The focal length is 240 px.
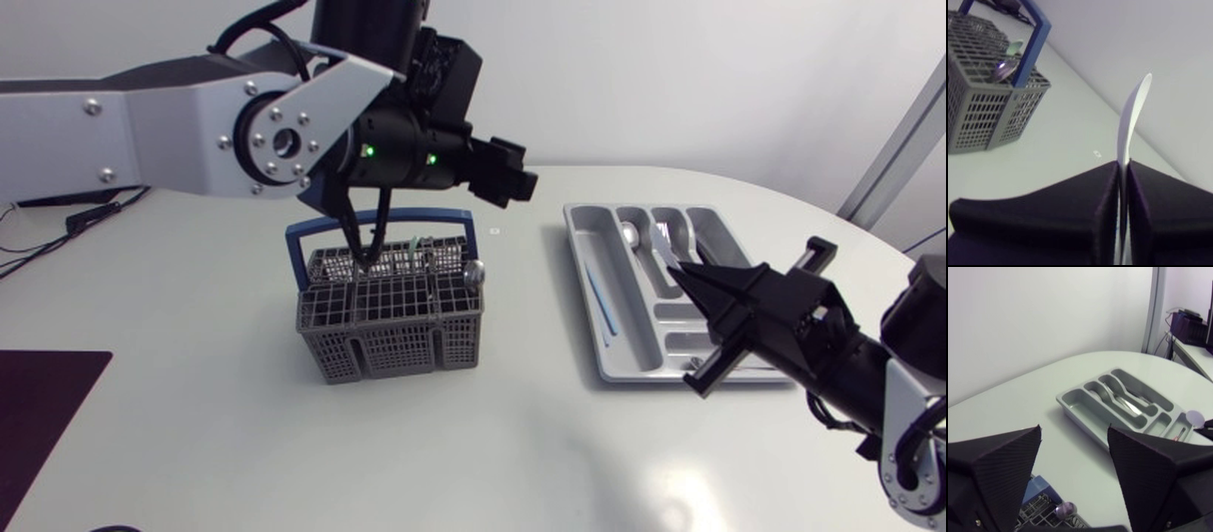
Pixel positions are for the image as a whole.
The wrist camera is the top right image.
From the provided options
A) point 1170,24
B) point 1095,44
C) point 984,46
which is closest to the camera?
point 984,46

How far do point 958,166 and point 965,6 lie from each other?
27.2 centimetres

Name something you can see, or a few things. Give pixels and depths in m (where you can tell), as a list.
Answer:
- basket [977,82]: 0.258 m
- spoon [1136,114]

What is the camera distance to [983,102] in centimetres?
27.5

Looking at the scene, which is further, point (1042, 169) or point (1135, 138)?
point (1135, 138)

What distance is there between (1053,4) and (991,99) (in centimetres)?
87.9

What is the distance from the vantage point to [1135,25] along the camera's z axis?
0.743 m

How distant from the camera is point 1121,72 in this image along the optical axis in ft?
2.590

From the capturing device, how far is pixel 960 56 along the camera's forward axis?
0.271 metres

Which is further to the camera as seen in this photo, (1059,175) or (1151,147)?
(1151,147)

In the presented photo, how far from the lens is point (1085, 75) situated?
0.883 meters

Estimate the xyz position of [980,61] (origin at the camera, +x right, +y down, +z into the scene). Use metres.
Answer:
(-0.134, -0.087, 0.289)

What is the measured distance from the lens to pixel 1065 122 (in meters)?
0.567

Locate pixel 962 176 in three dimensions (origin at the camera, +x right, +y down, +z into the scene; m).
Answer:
(-0.158, 0.062, 0.293)

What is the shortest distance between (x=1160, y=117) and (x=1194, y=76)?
0.166 m

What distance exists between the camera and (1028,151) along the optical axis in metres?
0.413

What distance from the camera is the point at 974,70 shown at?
0.269 metres

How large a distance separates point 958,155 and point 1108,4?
0.750 metres
